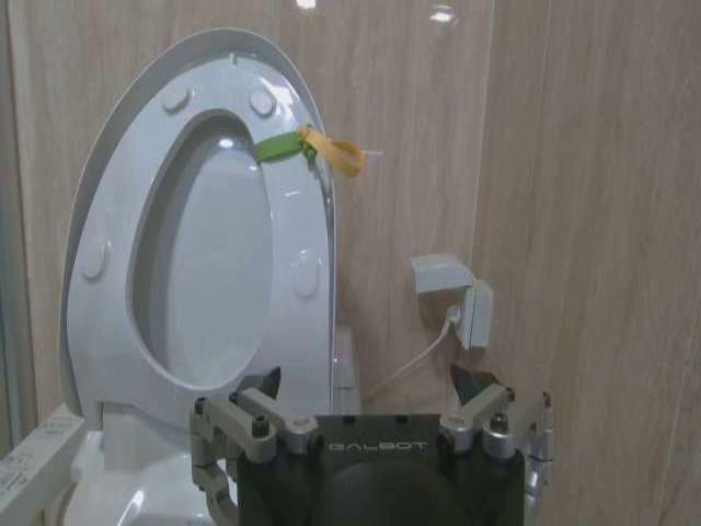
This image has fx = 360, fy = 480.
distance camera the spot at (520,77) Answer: Roughly 24.7 inches
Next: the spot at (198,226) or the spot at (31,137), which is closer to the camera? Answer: The spot at (198,226)
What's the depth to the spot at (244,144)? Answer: Roughly 22.1 inches
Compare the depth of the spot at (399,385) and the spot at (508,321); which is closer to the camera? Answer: The spot at (508,321)
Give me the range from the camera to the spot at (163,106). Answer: Roughly 21.0 inches
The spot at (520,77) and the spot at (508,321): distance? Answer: Roughly 12.9 inches
